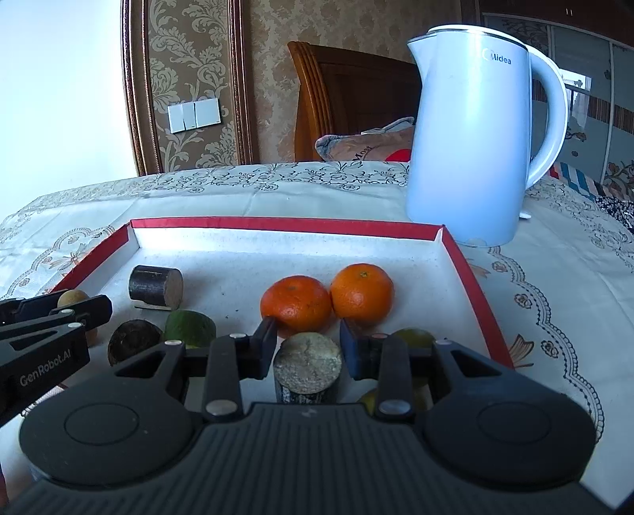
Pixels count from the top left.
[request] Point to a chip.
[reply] not in this picture
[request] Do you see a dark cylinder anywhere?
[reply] yes
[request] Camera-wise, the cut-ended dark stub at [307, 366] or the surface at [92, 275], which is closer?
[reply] cut-ended dark stub at [307, 366]
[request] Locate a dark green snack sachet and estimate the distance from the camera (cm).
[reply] not in frame
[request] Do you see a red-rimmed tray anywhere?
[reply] yes
